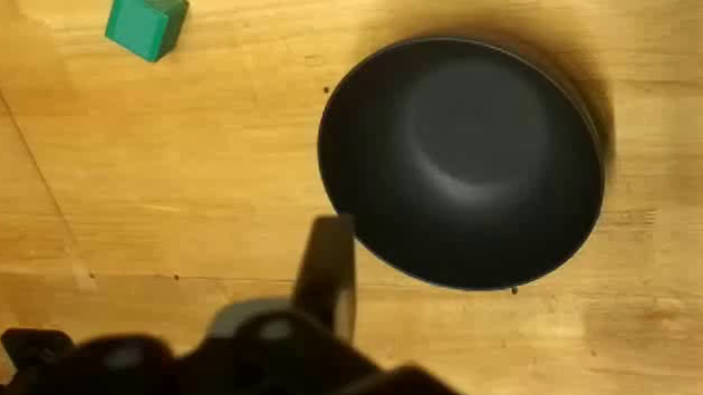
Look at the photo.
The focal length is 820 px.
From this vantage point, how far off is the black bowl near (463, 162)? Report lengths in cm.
The black bowl near (463, 162) sits 53.5 cm from the camera.
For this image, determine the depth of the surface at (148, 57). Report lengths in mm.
Along the camera's viewing axis, the surface at (148, 57) is 555 mm out.
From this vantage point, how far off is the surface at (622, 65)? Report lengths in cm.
Looking through the camera, the surface at (622, 65) is about 47.0 cm away.
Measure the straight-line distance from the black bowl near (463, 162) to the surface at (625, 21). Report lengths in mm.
Going straight from the black bowl near (463, 162) to the surface at (625, 21) covers 137 mm.
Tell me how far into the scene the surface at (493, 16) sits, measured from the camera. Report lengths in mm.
Seen from the camera, the surface at (493, 16) lies at a depth of 485 mm.
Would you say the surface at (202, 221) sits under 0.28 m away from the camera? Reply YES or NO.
NO
